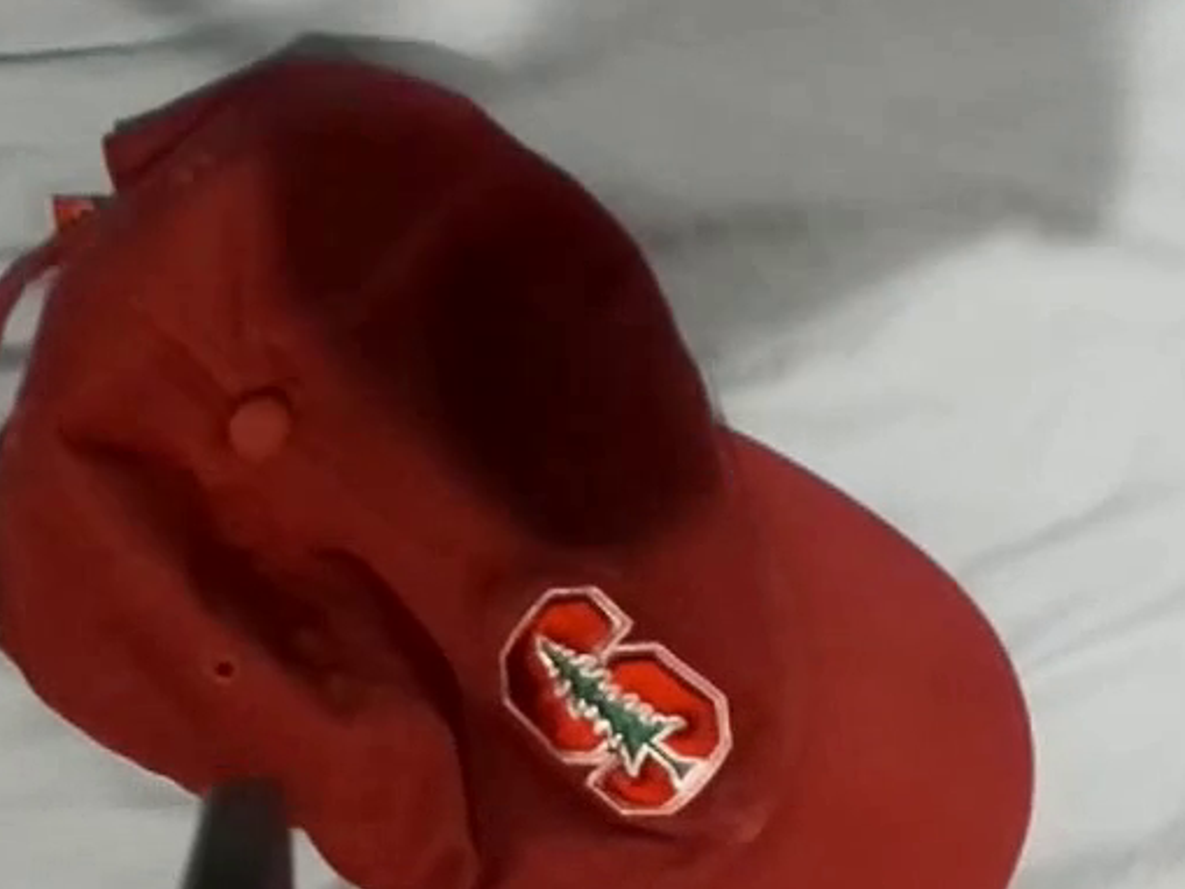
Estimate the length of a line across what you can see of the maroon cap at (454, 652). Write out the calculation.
Actual size ≈ 13.2 cm
Opposite edges: (312, 842), (686, 346)
Size in pixels = sqrt((686 - 312)^2 + (842 - 346)^2) = 621 px
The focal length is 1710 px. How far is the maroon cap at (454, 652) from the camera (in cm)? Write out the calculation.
Distance = focal length * actual size / size in pixels = 1710 * 13.2 / 621 = 36.3 cm
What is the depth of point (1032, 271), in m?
0.392
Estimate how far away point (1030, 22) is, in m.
0.375
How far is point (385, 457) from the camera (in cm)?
37.1
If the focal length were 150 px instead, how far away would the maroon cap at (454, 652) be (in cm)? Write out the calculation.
Distance = focal length * actual size / size in pixels = 150 * 13.2 / 621 = 3.2 cm
